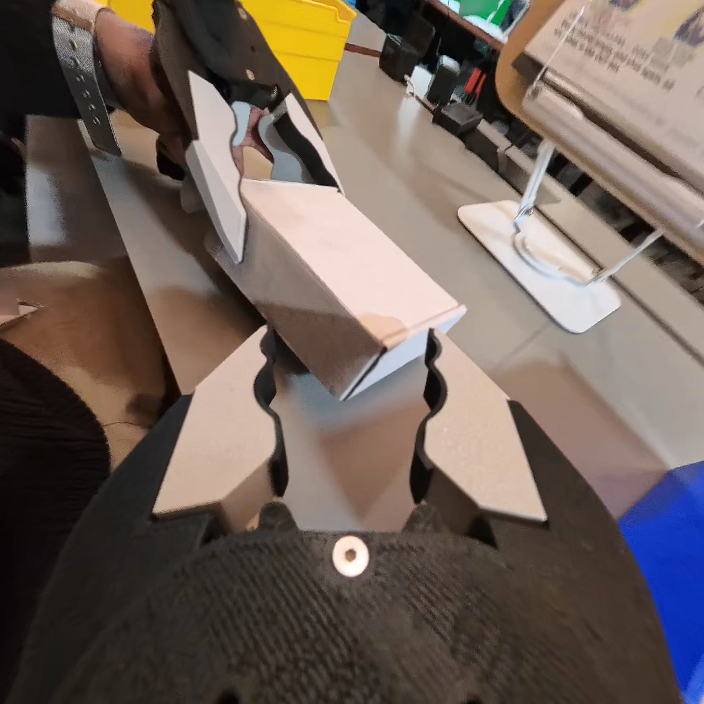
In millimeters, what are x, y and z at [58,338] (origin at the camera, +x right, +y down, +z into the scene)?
(-258, -11, 260)

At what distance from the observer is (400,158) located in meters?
0.448

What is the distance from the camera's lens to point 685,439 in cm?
30.8

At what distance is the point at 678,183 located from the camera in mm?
233

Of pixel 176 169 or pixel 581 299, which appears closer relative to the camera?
pixel 176 169

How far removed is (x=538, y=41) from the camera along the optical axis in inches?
11.06

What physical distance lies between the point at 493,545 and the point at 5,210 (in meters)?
1.542

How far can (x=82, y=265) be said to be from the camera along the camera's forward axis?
31.1 centimetres

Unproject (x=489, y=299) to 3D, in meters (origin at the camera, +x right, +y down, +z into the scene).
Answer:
(0.155, -0.060, 0.333)

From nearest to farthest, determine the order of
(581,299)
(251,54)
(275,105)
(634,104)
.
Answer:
1. (251,54)
2. (275,105)
3. (634,104)
4. (581,299)

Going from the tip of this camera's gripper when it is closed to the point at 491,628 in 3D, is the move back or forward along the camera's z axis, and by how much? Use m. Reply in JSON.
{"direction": "back", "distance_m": 0.110}

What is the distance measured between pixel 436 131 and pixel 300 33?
0.289 meters

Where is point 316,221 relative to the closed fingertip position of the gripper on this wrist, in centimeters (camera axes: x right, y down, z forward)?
(-2.4, -7.5, 4.8)

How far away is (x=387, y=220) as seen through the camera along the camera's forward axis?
0.352 metres

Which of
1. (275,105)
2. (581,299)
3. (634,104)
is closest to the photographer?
(275,105)

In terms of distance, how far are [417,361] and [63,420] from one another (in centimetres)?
26.1

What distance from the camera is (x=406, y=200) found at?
390mm

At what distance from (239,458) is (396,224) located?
344 mm

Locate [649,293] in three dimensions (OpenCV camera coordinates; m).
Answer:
(0.472, -0.093, 0.468)

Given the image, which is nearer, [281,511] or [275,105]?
[281,511]

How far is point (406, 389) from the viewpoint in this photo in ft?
0.774

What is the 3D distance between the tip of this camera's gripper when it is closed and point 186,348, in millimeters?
121

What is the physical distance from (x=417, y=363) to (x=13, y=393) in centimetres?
27.0

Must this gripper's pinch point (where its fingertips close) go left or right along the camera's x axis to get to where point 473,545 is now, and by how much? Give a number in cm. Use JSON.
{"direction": "right", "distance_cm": 2.1}

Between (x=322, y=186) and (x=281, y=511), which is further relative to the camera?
(x=322, y=186)

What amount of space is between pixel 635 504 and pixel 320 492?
26.4cm

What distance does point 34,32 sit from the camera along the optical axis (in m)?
0.185
